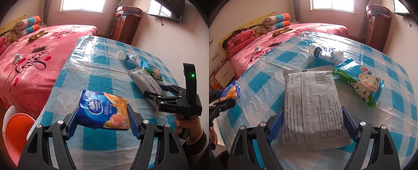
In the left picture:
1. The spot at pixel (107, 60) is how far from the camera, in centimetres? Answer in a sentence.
That's 26.4 centimetres.
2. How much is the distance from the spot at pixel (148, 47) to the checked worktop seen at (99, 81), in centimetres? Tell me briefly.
approx 119.7 centimetres
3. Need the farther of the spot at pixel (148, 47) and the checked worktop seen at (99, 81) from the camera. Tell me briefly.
The spot at pixel (148, 47).
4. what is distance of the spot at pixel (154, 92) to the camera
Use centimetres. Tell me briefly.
About 18.2 centimetres.
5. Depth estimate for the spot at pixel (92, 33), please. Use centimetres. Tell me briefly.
Around 95.4 centimetres.
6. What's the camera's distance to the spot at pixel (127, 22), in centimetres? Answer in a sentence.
I'd estimate 116.5 centimetres.
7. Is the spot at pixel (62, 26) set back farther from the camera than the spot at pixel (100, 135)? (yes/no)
Yes
